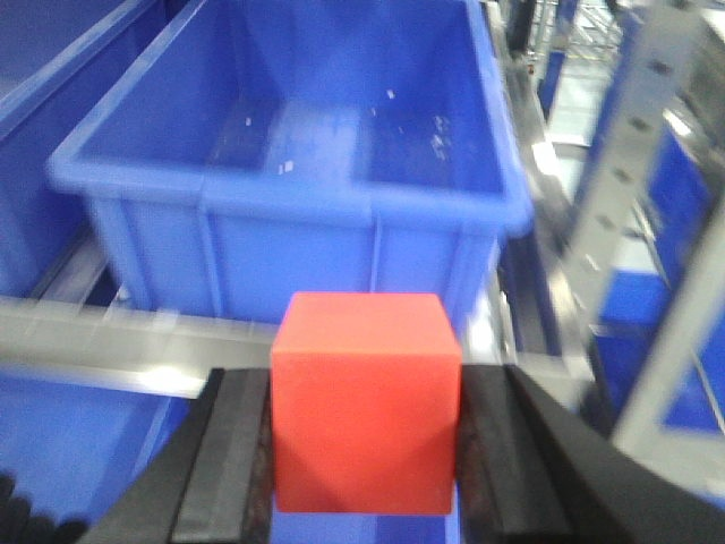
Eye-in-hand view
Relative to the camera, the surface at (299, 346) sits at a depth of 10.1 centimeters.
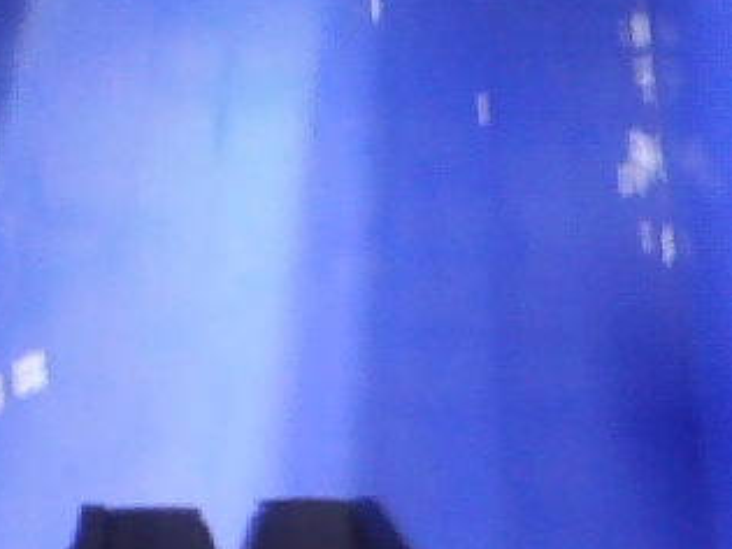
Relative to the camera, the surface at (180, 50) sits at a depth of 42.5 centimeters.
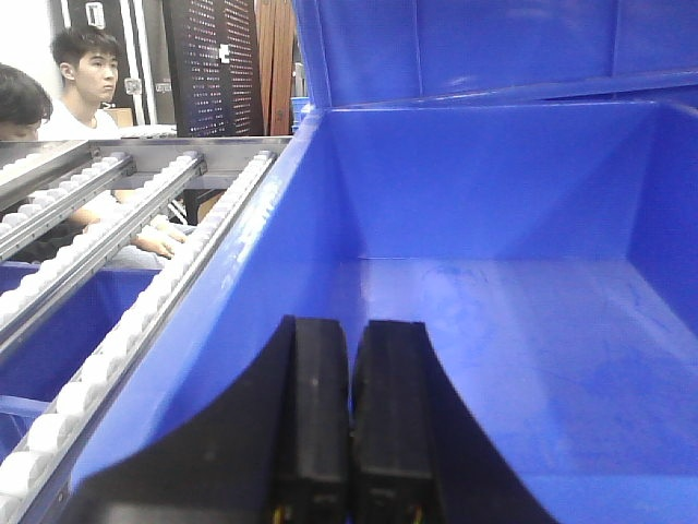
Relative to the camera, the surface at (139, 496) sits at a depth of 6.3 centimeters.
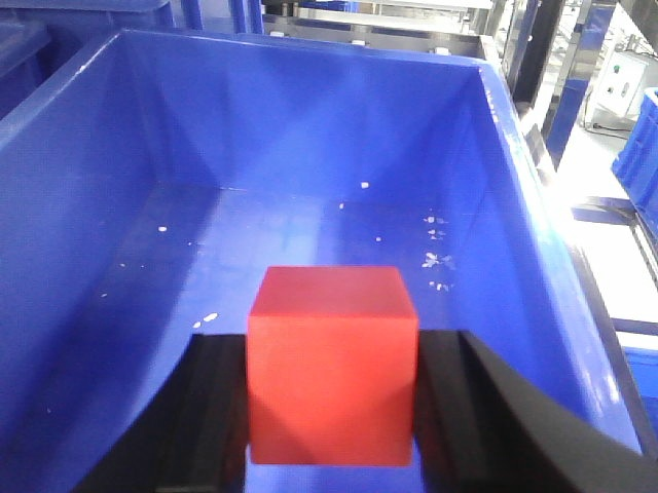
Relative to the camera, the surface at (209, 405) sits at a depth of 8.7 centimeters.
